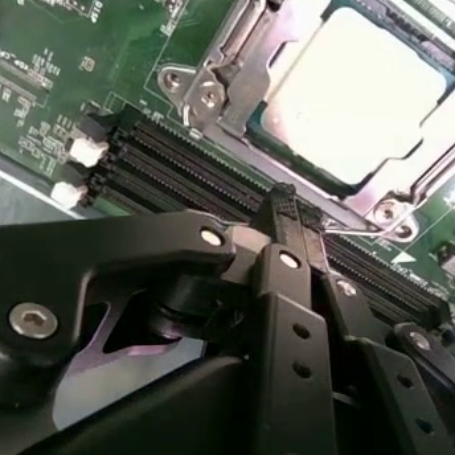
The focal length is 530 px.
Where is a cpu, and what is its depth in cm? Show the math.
Pixel: (367, 93)
Edges: (314, 164), (399, 40)
Size in pixels = √((399 - 314)² + (164 - 40)²) = 150 px
Physical size ≈ 4.3 cm
Depth = focal length × physical size / size in pixels = 530 × 4.3 / 150 = 15.2 cm
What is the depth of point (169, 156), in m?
0.179
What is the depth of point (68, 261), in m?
0.085
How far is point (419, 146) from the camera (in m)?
0.159
